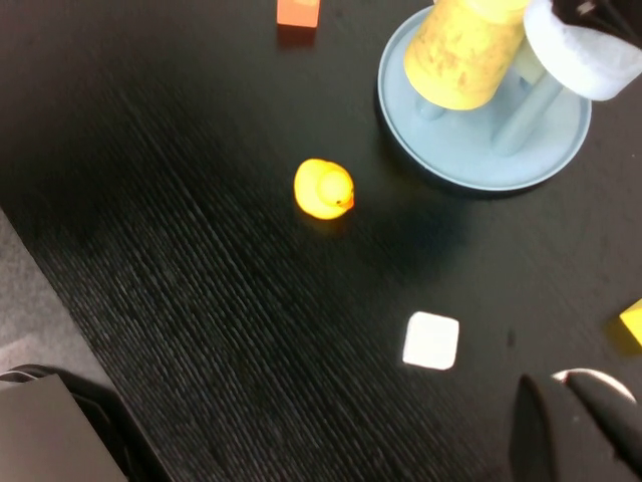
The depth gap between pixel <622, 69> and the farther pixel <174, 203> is 6 inches.
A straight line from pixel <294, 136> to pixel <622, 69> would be 11 inches long.
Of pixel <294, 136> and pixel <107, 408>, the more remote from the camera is pixel <107, 408>.
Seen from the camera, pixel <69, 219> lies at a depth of 20 inches.
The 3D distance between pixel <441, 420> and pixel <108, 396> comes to 41 inches.
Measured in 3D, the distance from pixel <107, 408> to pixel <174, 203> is 37 inches.
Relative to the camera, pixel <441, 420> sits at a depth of 19 inches.
